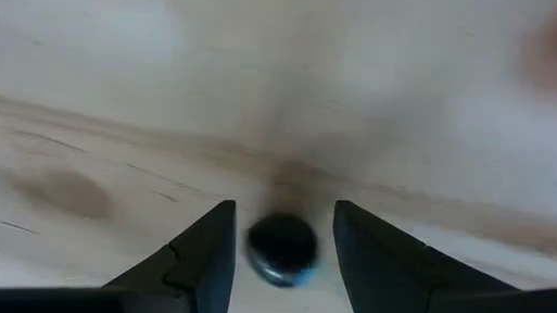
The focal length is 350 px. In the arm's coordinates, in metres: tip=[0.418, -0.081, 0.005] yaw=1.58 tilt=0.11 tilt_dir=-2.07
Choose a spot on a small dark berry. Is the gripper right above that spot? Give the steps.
Small dark berry: at (282, 247)
Where the gripper would land: (293, 200)
Offset right in the image ≈ -0.003 m
Offset up in the image ≈ -0.012 m
Image right, in the arm's axes = (cos(yaw), sin(yaw)) = (cos(1.58), sin(1.58)) = (-0.009, 1.000)
Image up, in the arm's axes = (-sin(yaw), cos(yaw)) = (-1.000, -0.009)
Move = offset right × image right + offset up × image up = -0.003 × (-0.009, 1.000) + (-0.012) × (-1.000, -0.009) = (0.012, -0.003) m
Target = tip + move = (0.418, -0.081) + (0.012, -0.003) = (0.430, -0.084) m
Distance to move = √(0.012² + (-0.003)²) = 0.012 m
Lined up (within 0.02 m)? 0.012 < 0.02, so yes
